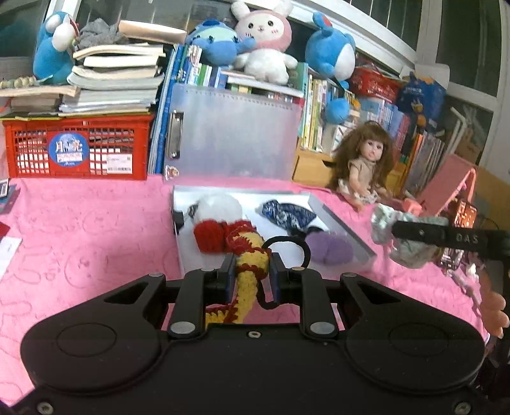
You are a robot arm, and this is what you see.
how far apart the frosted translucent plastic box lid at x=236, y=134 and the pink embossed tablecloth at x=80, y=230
Approximately 38.2 cm.
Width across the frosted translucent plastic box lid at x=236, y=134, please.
Maybe 19.9 cm.
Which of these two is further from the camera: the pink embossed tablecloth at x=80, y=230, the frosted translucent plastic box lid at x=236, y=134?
It's the frosted translucent plastic box lid.
